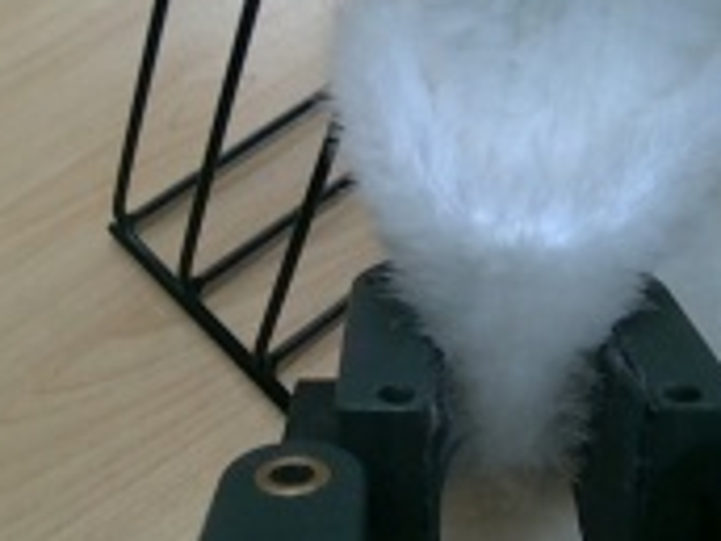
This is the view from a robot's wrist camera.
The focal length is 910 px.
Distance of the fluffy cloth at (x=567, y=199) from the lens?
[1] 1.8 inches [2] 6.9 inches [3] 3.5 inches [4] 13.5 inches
[3] 3.5 inches
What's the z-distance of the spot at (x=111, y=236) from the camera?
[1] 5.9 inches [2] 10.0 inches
[2] 10.0 inches
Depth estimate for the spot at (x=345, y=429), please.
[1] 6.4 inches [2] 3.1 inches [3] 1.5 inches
[2] 3.1 inches
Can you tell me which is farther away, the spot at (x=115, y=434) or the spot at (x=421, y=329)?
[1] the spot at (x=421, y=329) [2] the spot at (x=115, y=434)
[2] the spot at (x=115, y=434)
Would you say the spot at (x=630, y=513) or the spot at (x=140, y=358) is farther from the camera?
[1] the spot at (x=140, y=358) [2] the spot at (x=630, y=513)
[1] the spot at (x=140, y=358)
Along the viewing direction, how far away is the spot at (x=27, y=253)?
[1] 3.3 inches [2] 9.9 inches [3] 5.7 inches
[2] 9.9 inches
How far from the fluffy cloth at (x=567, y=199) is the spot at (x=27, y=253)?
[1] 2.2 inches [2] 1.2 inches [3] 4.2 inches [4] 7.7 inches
[4] 7.7 inches
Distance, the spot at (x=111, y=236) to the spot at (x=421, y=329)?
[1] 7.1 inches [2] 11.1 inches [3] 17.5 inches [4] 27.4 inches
[1] 7.1 inches
